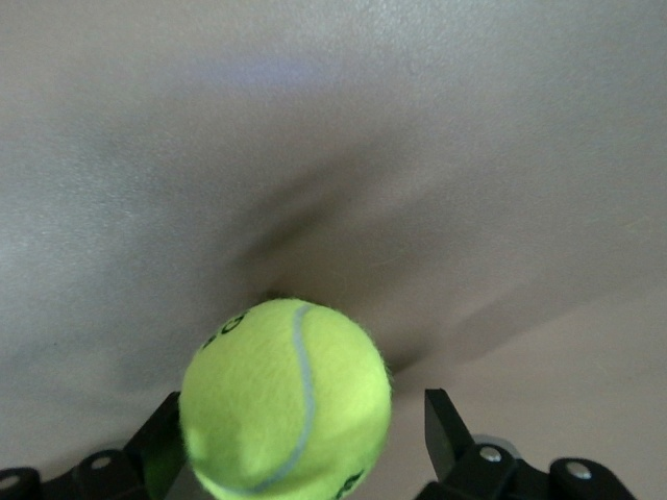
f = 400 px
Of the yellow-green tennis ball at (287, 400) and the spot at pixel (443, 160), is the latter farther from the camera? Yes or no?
yes
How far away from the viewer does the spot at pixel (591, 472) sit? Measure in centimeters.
9.4 centimeters
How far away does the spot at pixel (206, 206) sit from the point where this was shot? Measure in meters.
0.143 meters
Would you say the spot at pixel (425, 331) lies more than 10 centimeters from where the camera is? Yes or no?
yes
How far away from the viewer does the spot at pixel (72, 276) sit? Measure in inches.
6.0 inches
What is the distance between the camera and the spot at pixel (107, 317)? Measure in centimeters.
16.0 centimeters
